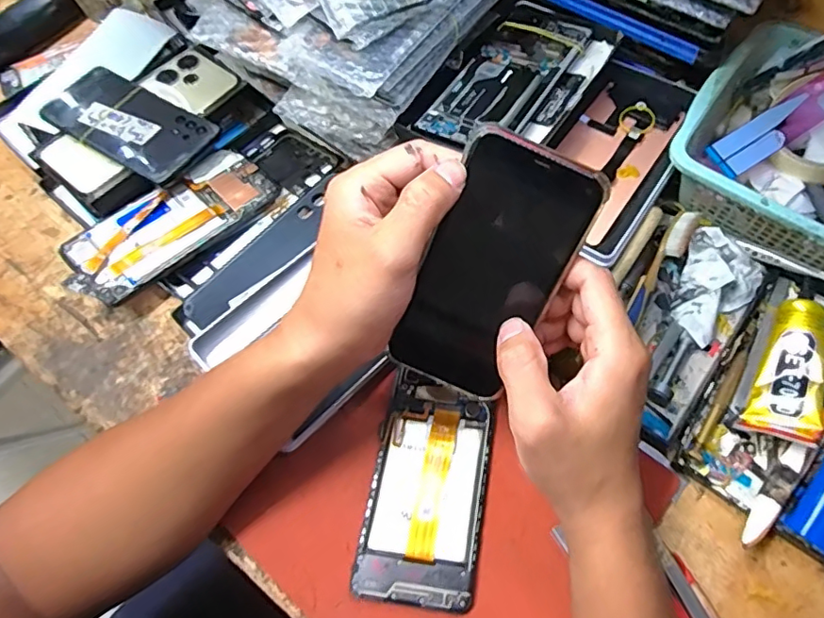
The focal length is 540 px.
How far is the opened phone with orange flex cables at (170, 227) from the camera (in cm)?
45.1
